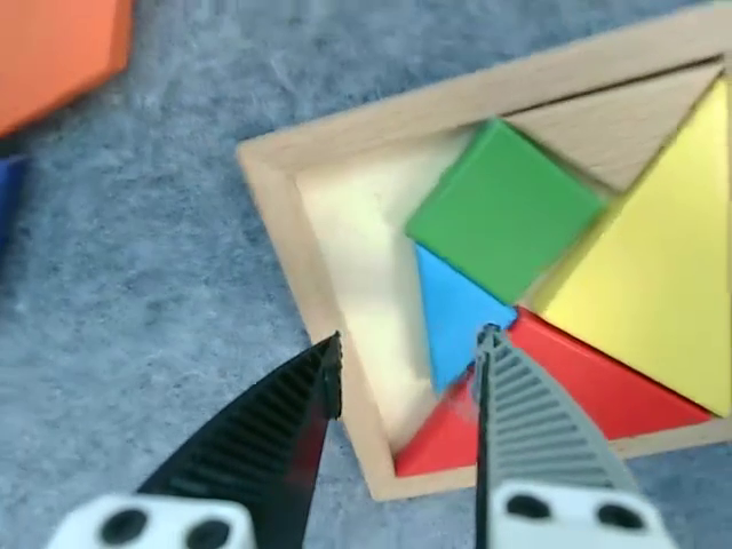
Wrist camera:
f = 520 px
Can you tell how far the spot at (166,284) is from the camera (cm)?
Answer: It's roughly 14.9 centimeters from the lens.
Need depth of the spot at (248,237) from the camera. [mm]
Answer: Maybe 142 millimeters.
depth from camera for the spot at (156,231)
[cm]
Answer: 14.3 centimeters from the camera.
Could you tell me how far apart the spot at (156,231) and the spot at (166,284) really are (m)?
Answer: Around 0.016 meters, point to point.
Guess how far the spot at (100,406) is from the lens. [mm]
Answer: That's 167 millimeters.
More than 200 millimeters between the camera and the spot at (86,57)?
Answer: no
